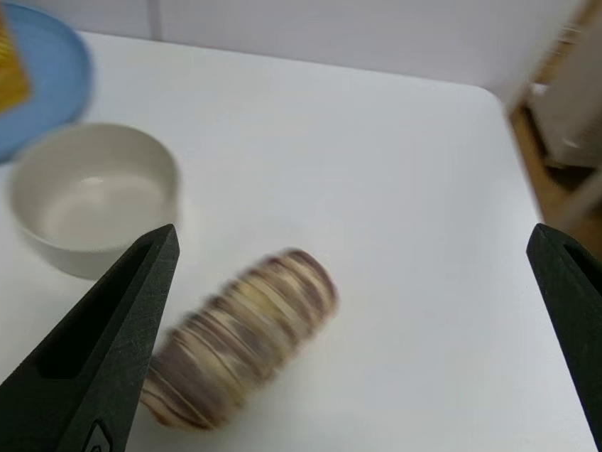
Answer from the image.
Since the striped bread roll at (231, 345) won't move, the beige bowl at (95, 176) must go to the right in the image to meet it.
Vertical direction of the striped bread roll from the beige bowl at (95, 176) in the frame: down
